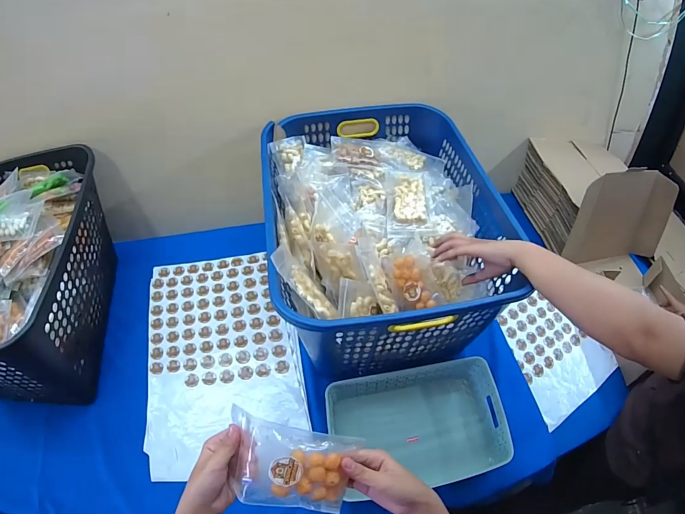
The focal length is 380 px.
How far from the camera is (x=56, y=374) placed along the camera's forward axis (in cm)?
53.5

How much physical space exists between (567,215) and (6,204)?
56.03 inches

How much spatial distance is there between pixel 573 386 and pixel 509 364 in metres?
0.198

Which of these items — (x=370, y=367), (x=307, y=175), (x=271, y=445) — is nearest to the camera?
(x=271, y=445)

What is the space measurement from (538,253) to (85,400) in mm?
886

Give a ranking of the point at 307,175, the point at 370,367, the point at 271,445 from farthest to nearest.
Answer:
the point at 307,175 → the point at 370,367 → the point at 271,445

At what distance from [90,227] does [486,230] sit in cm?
82.8

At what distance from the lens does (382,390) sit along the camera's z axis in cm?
73.3

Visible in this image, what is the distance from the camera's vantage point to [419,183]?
78.3 cm

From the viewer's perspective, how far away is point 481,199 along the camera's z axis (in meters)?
0.741

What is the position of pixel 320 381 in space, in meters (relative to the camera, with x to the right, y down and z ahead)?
(-0.039, 0.257, 0.760)

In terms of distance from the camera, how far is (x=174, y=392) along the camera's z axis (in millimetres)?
709

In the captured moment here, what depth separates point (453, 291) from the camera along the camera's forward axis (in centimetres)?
69.8

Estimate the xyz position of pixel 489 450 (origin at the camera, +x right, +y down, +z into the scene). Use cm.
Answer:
(29.5, 38.1, 64.3)

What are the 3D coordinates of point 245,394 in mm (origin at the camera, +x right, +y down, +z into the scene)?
(-189, 284, 727)

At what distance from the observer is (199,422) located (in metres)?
0.676

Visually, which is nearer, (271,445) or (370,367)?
(271,445)

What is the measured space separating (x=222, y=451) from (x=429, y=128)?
31.77 inches

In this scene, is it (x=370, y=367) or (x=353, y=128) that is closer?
(x=370, y=367)

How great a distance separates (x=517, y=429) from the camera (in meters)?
0.627

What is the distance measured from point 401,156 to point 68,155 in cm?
80.7

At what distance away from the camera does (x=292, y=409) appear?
71.2 centimetres
